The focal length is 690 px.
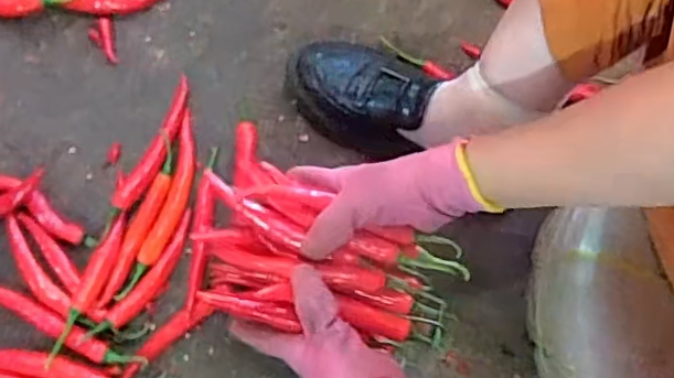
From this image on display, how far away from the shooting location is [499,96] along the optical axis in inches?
21.59

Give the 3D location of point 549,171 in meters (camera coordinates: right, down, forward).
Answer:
(0.136, -0.011, 0.451)

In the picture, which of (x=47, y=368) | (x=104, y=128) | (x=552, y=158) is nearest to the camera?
(x=552, y=158)

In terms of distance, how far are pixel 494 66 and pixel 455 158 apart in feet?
0.33

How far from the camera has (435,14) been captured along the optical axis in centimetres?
71.9

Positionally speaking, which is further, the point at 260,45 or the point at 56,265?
the point at 260,45

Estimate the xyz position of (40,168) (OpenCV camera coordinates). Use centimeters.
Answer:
(-28.4, -2.0, 64.0)

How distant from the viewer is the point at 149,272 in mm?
621

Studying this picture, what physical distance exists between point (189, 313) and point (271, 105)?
220 millimetres

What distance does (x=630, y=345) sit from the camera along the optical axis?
0.52 metres

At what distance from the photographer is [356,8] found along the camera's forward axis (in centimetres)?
71.6

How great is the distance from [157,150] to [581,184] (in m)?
0.38

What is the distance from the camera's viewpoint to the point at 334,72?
64.7 centimetres

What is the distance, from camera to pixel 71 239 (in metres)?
0.62

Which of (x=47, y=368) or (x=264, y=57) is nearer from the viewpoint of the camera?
(x=47, y=368)

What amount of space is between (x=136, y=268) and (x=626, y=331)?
40.9 cm

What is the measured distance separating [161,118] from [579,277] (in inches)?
16.10

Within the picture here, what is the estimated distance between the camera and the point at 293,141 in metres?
0.68

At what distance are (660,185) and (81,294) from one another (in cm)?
46.8

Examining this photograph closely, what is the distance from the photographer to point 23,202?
0.62m

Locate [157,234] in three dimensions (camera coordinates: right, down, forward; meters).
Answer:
(-0.168, 0.042, 0.631)

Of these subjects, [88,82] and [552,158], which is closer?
[552,158]

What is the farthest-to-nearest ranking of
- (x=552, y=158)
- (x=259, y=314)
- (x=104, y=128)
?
(x=104, y=128) → (x=259, y=314) → (x=552, y=158)
